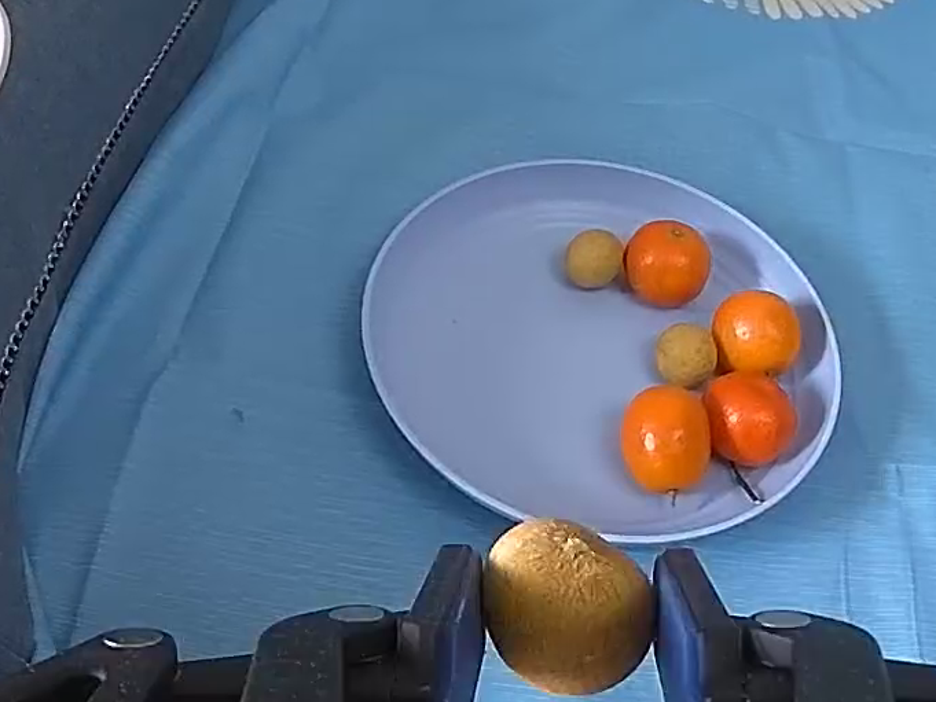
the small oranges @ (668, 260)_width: 3.8 cm
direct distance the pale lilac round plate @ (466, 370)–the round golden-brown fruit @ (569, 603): 27.4 cm
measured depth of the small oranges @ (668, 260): 42.7 cm
